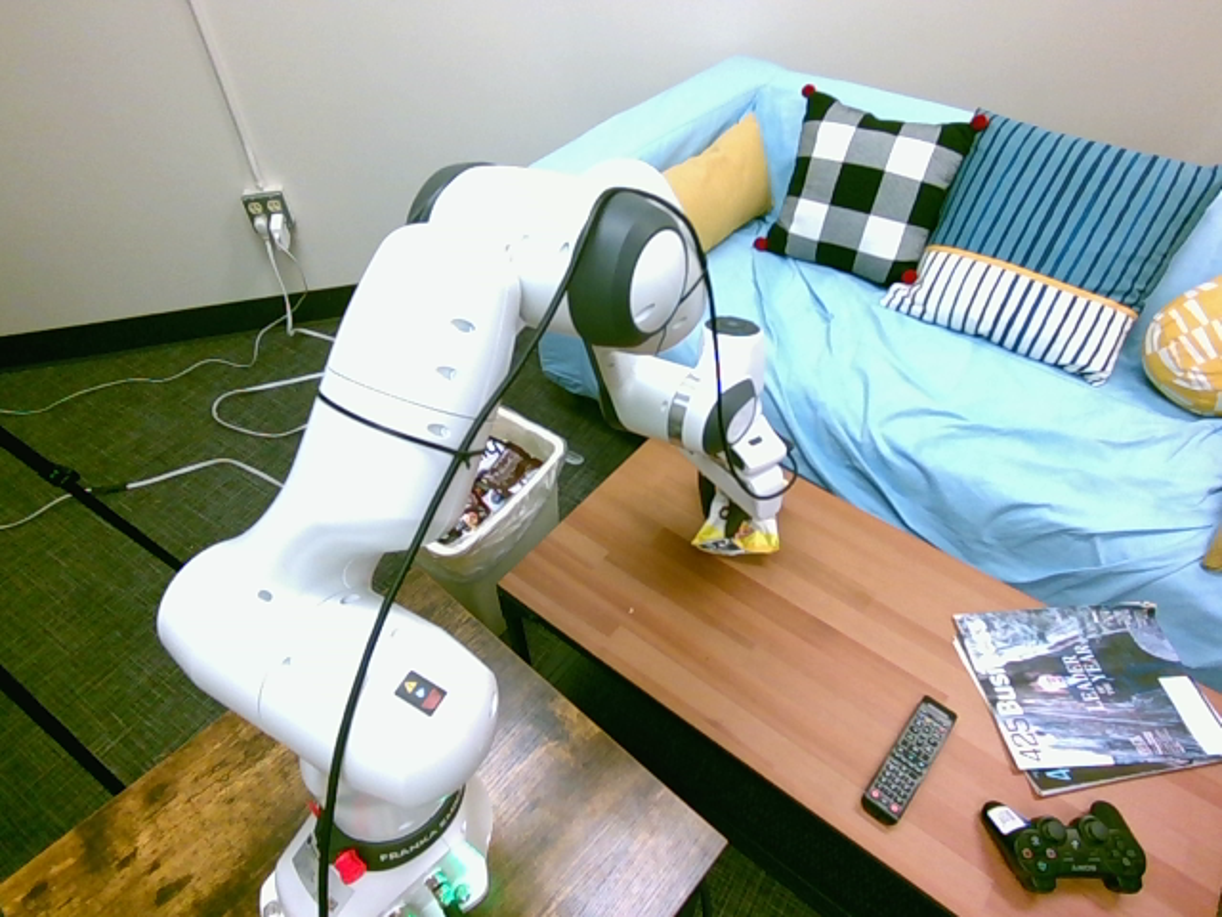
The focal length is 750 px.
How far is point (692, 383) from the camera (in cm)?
87.3
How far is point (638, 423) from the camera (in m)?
0.905
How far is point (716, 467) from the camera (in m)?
1.046
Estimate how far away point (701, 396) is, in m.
0.861
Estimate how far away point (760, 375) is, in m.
0.939
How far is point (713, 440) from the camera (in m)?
0.867
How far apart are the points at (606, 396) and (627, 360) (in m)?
0.070
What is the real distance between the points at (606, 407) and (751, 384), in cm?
17.5
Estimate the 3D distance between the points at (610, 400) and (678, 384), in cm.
8.6
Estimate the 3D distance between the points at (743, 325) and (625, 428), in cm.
18.9
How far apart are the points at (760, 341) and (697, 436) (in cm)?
14.9
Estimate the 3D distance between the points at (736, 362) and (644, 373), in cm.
10.9
